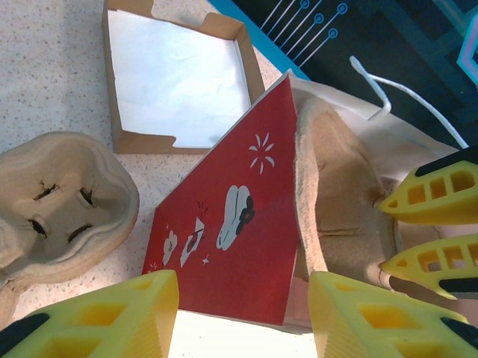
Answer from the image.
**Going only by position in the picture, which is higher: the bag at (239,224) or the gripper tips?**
The bag at (239,224).

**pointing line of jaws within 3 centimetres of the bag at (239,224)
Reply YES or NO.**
YES

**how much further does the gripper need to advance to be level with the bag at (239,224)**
5.1 centimetres forward.

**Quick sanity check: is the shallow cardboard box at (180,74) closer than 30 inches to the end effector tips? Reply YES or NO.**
YES

